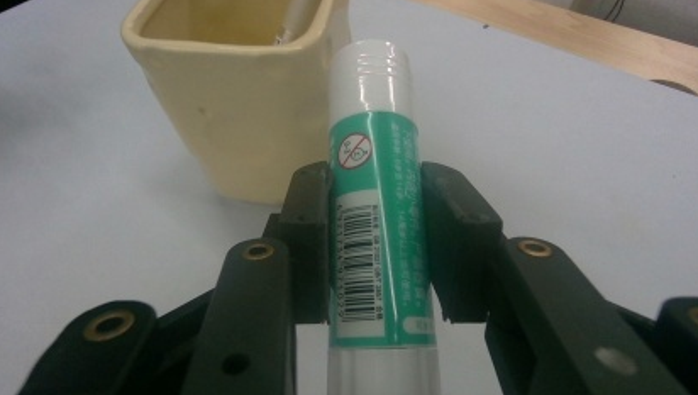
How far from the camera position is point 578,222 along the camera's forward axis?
0.682 feet

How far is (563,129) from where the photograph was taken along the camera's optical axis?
0.815ft

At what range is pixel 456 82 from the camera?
0.278m

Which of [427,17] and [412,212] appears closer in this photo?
[412,212]

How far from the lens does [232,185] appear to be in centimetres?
20.2

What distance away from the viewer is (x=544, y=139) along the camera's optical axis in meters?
0.244

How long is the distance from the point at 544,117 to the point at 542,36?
0.133 meters

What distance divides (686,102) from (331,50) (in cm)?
26.9

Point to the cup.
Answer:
[238,95]

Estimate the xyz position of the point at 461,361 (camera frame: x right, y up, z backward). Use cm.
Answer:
(5.2, -7.6, -17.0)

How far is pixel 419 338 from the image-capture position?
7.9 cm

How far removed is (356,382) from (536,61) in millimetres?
295

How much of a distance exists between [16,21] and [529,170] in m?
0.477

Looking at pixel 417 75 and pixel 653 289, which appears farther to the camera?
pixel 417 75

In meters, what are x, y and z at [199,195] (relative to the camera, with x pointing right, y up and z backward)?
(-0.093, 0.001, -0.227)

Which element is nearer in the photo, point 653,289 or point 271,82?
point 271,82

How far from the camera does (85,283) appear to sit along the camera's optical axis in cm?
19.7

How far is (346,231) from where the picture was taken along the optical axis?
89 mm

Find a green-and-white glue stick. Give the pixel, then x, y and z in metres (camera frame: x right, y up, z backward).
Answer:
(375, 197), at (0.006, 0.000, -0.088)
